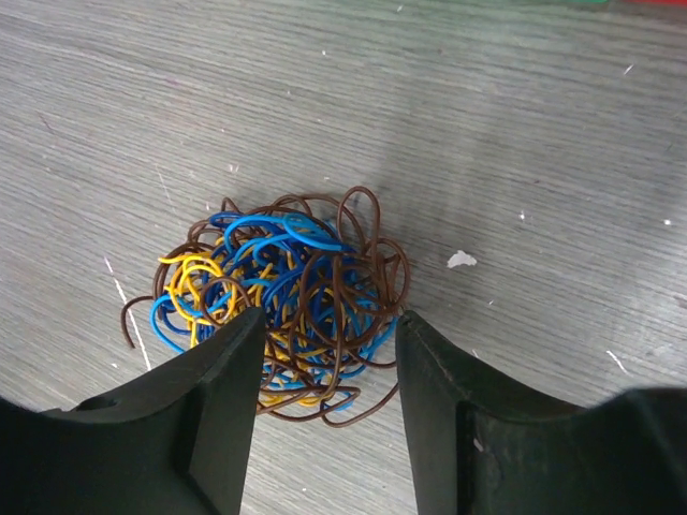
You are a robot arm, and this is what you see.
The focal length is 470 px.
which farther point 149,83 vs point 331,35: point 149,83
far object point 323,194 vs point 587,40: point 323,194
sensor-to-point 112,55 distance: 22.1 cm
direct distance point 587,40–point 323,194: 10.8 cm
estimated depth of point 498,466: 5.5 cm
